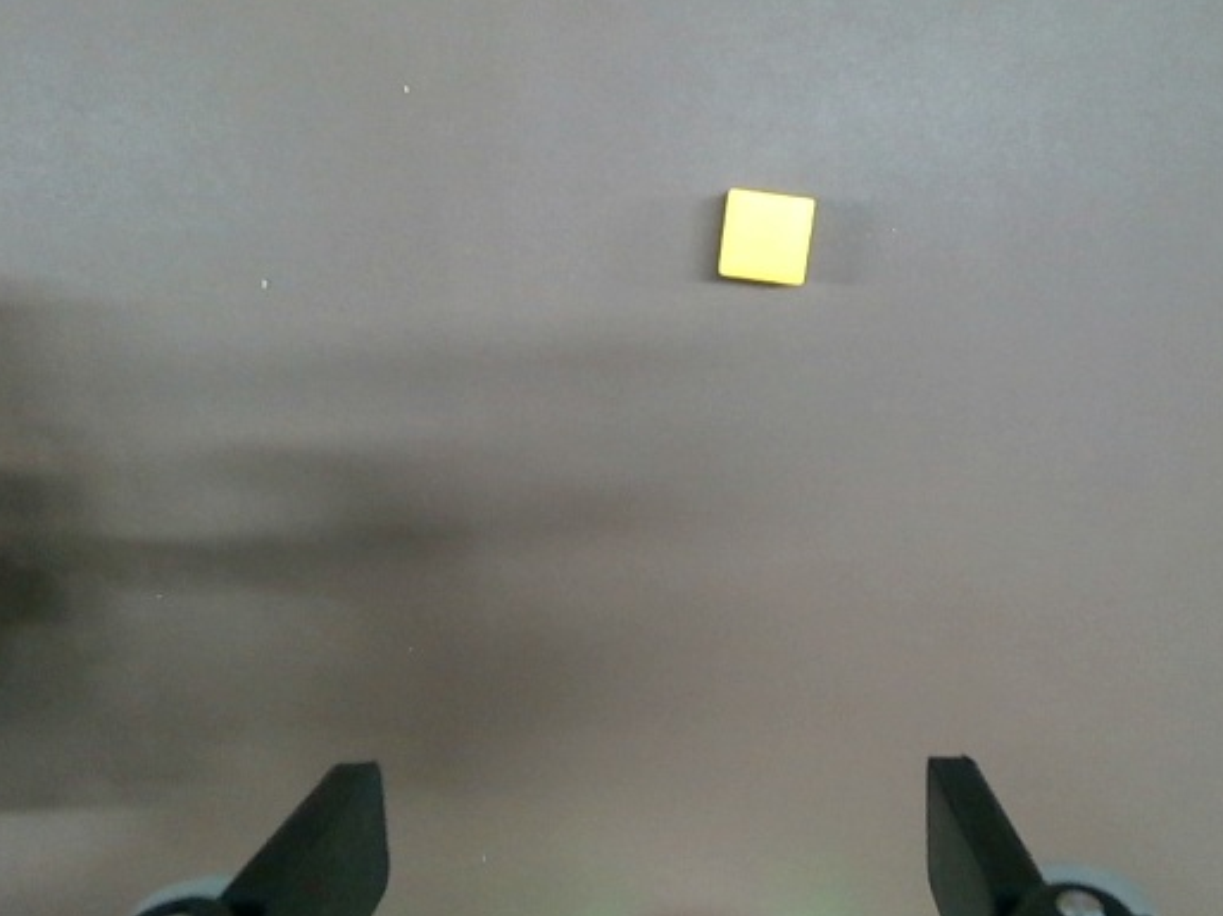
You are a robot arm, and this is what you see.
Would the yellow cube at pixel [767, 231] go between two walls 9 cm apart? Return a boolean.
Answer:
True
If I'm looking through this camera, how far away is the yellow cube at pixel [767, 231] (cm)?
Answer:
Close to 53.6 cm.
